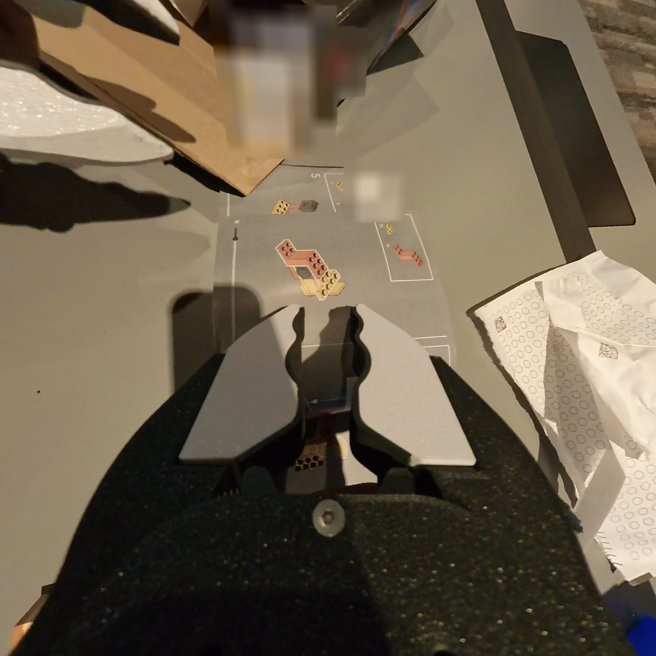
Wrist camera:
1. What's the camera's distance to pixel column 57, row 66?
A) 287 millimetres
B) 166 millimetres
B) 166 millimetres
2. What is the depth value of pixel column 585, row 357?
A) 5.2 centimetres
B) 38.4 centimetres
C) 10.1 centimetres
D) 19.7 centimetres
D) 19.7 centimetres
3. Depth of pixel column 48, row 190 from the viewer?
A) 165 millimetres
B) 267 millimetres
A) 165 millimetres
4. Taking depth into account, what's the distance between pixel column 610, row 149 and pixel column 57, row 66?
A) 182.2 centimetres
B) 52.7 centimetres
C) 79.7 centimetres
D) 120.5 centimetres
B) 52.7 centimetres
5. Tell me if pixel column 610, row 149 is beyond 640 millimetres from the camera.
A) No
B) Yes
A) No
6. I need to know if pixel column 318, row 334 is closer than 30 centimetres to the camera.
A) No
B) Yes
B) Yes
